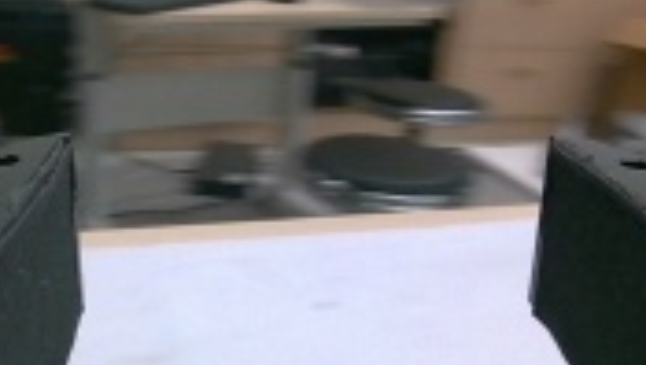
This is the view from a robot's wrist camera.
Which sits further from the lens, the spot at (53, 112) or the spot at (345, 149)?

the spot at (53, 112)

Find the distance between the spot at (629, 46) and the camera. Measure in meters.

3.11 m

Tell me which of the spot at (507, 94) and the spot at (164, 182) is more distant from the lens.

the spot at (507, 94)

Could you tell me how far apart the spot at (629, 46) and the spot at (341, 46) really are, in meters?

1.07 m

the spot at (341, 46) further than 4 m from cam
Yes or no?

no

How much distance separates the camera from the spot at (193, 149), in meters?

2.72 m

